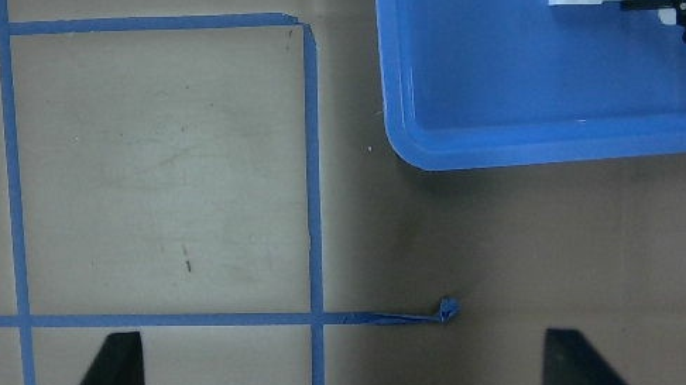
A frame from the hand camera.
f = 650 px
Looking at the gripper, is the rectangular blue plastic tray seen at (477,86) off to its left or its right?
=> Right for the rectangular blue plastic tray seen at (477,86).
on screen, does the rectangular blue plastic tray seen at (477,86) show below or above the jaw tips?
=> In the image, the rectangular blue plastic tray seen at (477,86) is above the jaw tips.
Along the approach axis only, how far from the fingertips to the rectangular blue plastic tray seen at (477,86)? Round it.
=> 14 inches along the approach axis.
